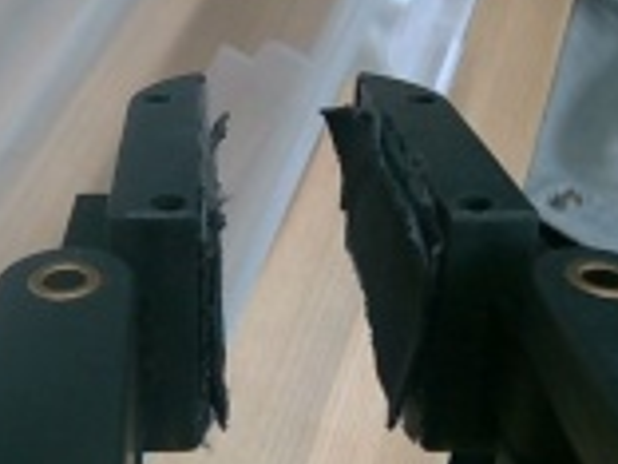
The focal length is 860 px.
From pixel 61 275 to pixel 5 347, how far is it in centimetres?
1.0

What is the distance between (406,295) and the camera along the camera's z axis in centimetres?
8.6

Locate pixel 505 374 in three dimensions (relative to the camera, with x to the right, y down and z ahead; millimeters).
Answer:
(18, 13, 82)

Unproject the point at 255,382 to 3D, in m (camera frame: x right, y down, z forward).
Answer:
(-0.016, 0.043, 0.250)

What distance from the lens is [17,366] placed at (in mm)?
62

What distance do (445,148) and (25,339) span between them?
4.7cm

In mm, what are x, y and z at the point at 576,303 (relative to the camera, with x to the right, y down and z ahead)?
(21, 6, 73)

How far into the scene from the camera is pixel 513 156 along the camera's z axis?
315 mm

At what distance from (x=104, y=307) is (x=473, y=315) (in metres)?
0.03

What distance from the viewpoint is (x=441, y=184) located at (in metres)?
0.08

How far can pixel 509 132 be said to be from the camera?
31.8 cm

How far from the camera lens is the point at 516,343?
0.262ft

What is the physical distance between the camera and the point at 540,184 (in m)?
0.34

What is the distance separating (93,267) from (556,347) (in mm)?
38

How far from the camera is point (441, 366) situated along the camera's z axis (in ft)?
0.27

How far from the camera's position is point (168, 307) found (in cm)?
7.8
